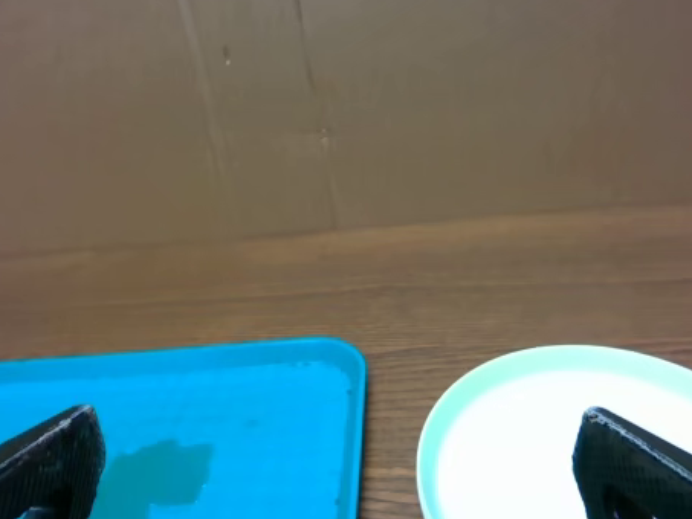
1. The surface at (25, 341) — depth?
52.8 cm.
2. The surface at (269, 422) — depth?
35.9 cm.
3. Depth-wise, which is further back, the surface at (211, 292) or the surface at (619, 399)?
The surface at (211, 292).
